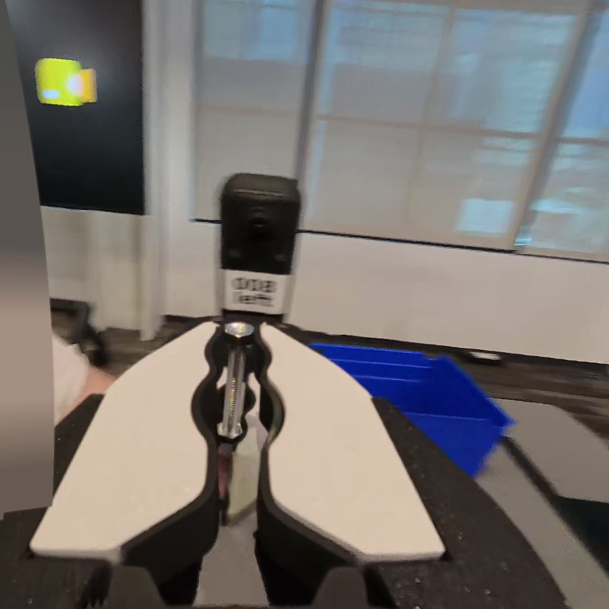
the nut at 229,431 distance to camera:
0.14m.
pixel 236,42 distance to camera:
2.68m.
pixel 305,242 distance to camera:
2.93m.
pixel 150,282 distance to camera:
2.57m.
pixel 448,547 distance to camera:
0.06m.
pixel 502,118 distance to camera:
2.94m.
